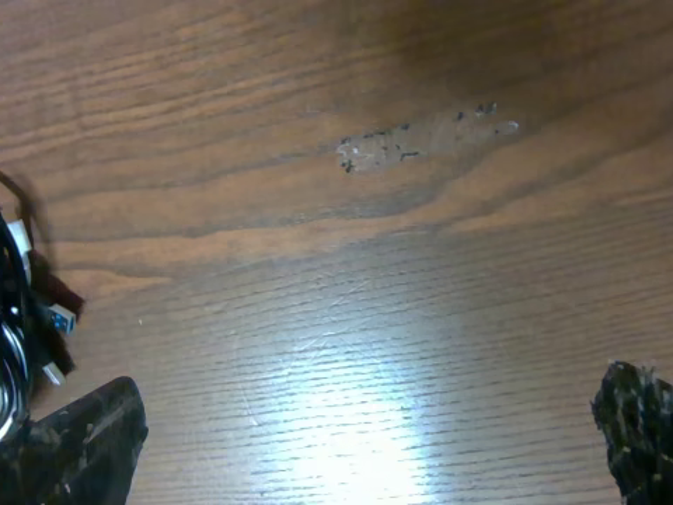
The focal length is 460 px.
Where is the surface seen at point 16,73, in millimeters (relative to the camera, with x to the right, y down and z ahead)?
(-163, -91, 237)

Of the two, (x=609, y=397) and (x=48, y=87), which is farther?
(x=48, y=87)

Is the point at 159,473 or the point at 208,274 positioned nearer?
the point at 208,274

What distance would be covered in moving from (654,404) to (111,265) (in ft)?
0.788

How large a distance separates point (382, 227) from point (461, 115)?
0.203 ft

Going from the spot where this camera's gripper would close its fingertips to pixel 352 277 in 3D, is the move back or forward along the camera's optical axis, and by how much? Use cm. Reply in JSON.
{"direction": "forward", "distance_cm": 12.5}

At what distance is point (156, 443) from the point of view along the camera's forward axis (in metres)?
0.252

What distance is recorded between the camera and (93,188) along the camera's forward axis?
238 mm

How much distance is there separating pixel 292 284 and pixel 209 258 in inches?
1.74

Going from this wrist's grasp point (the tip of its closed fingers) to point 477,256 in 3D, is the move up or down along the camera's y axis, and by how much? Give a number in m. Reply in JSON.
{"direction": "up", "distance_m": 0.033}

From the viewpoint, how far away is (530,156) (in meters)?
0.197

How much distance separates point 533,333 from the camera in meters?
0.207

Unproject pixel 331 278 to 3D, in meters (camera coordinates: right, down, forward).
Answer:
(-0.002, 0.013, 0.221)

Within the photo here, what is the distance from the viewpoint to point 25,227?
0.248 meters

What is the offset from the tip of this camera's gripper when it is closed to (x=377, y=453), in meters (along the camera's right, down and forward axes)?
(0.017, 0.068, 0.135)

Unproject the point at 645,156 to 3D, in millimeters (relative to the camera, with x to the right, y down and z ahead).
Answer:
(134, -41, 189)

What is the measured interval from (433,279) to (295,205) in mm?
75

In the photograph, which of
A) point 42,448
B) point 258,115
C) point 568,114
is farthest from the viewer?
point 258,115

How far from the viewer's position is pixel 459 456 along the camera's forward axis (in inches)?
8.75

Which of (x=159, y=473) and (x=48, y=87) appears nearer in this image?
(x=48, y=87)

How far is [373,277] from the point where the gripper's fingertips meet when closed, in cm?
12.6

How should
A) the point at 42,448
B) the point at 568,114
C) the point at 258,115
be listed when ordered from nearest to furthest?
the point at 42,448
the point at 568,114
the point at 258,115

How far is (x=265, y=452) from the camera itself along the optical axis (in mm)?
241

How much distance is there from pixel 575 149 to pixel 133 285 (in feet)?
0.735

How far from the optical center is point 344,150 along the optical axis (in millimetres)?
212

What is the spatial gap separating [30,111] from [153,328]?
0.128 m

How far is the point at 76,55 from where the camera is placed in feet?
0.753
